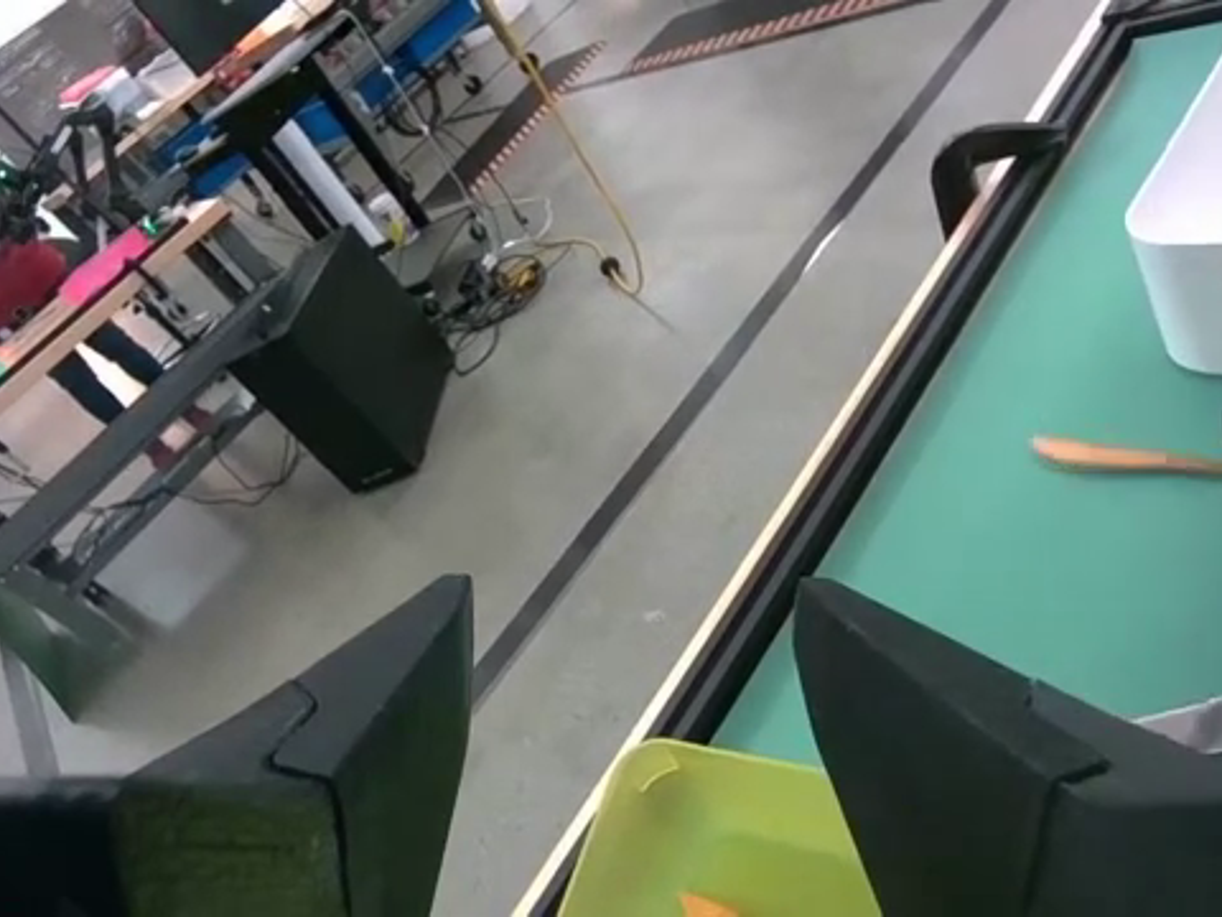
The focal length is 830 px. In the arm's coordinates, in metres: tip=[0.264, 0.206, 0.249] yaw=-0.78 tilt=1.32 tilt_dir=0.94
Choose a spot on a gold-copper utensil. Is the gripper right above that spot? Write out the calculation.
Gold-copper utensil: at (1129, 459)
Spot straight below the gripper: below the picture
Gap right in the picture ≈ 0.137 m
Gap up in the picture ≈ 0.207 m
Picture right, in the arm's axes = (cos(yaw), sin(yaw)) = (cos(-0.78), sin(-0.78)) = (0.711, -0.703)
Picture up, in the arm's axes = (-sin(yaw), cos(yaw)) = (0.703, 0.711)
Move = gap right * picture right + gap up * picture up = 0.137 * (0.711, -0.703) + 0.207 * (0.703, 0.711) = (0.243, 0.051) m
Goal = tip + move = (0.264, 0.206) + (0.243, 0.051) = (0.507, 0.257) m
Distance to move = sqrt(0.243^2 + 0.051^2) = 0.248 m
Lined up (within 0.02 m)? 0.248 >= 0.02, so no
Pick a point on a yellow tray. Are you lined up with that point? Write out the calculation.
Yellow tray: at (731, 841)
Spot straight below the gripper: below the picture
Gap right in the picture ≈ -0.067 m
Gap up in the picture ≈ 0.094 m
Picture right, in the arm's axes = (cos(yaw), sin(yaw)) = (cos(-0.78), sin(-0.78)) = (0.711, -0.703)
Picture up, in the arm's axes = (-sin(yaw), cos(yaw)) = (0.703, 0.711)
Move = gap right * picture right + gap up * picture up = -0.067 * (0.711, -0.703) + 0.094 * (0.703, 0.711) = (0.018, 0.114) m
Goal = tip + move = (0.264, 0.206) + (0.018, 0.114) = (0.282, 0.320) m
Distance to move = sqrt(0.018^2 + 0.114^2) = 0.115 m
Lined up (within 0.02 m)? 0.115 >= 0.02, so no
